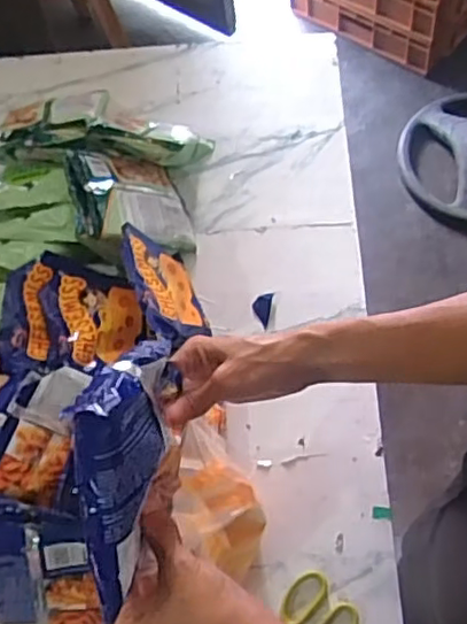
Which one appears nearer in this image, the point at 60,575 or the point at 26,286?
the point at 60,575

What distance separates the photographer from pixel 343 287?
32.61 inches

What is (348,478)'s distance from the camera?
0.72 m

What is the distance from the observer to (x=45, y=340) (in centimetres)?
73.5

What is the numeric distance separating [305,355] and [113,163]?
47.0 cm

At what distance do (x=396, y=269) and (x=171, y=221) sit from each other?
870 mm

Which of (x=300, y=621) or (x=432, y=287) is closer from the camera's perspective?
(x=300, y=621)

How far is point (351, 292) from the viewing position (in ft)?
2.71

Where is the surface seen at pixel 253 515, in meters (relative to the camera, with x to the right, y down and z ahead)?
(0.020, 0.200, 0.702)

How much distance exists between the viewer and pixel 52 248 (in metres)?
0.81

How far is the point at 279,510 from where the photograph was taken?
710mm

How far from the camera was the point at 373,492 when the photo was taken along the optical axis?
2.320 ft

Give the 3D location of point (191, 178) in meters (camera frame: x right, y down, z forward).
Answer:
(-0.058, -0.185, 0.939)

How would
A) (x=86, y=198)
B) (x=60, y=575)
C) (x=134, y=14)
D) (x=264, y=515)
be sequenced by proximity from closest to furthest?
(x=60, y=575)
(x=264, y=515)
(x=86, y=198)
(x=134, y=14)

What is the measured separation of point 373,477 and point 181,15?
193.7 centimetres

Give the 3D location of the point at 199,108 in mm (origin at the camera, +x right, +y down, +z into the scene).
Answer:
(-50, -299, 988)

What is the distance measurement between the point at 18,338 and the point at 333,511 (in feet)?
1.20

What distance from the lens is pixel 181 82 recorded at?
102.0 cm

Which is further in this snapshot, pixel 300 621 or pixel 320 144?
pixel 320 144

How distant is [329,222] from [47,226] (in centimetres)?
35.0

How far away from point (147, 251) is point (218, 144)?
10.17 inches

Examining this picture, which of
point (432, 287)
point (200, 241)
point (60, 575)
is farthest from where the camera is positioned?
point (432, 287)

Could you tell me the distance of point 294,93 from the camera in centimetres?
98.3
